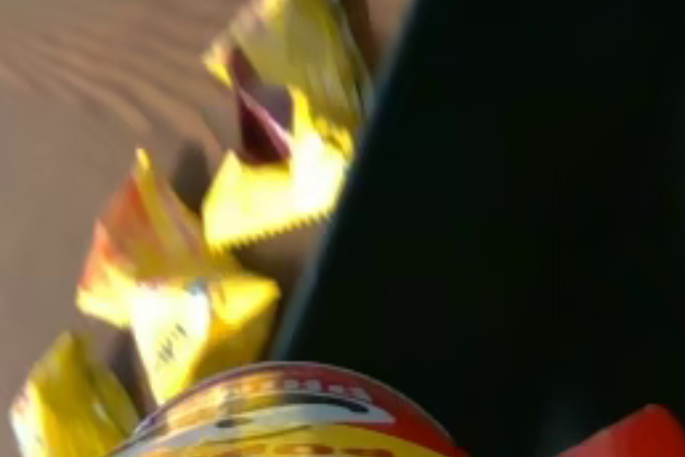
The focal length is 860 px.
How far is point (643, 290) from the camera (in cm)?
18.1
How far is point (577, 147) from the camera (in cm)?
17.3
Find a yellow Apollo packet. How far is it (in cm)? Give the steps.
Position in the image: (75, 413)
Opposite edges: (24, 455), (108, 370)
Span in the image = √((108 - 24)² + (455 - 370)²) = 120 px
Actual span ≈ 4.6 cm
Depth = focal length · actual span / span in the image = 860 · 4.6 / 120 = 33.0 cm
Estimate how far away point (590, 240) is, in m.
0.186
